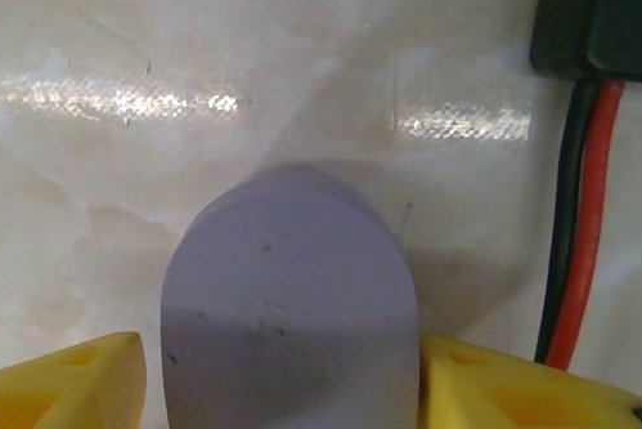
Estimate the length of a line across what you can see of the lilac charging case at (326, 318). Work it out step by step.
True size: about 3.9 cm
Edge pixels: (161, 318), (418, 318)
Size in the image = 418 - 161 = 257 px
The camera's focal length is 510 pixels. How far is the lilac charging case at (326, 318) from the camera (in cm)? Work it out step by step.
Distance from the camera = focal length * true size / size in the image = 510 * 3.9 / 257 = 7.7 cm
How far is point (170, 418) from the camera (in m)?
0.08
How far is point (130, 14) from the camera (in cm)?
9.5
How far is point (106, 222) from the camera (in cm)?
10.2
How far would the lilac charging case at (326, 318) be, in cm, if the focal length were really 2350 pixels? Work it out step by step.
Distance from the camera = focal length * true size / size in the image = 2350 * 3.9 / 257 = 35.7 cm
